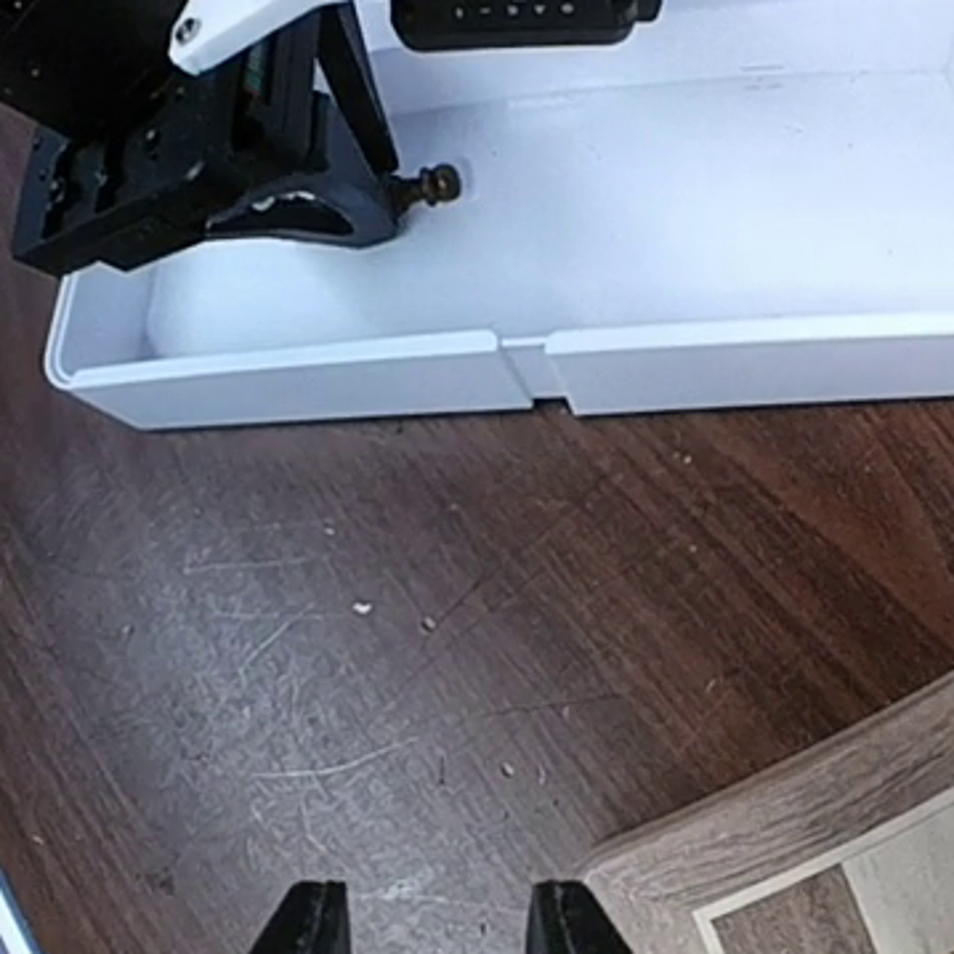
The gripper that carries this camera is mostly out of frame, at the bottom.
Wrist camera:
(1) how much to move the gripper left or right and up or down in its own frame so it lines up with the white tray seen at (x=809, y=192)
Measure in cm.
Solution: Shift 10.5 cm right and 5.9 cm up.
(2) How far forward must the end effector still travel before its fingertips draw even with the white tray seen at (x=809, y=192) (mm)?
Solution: Approx. 175 mm.
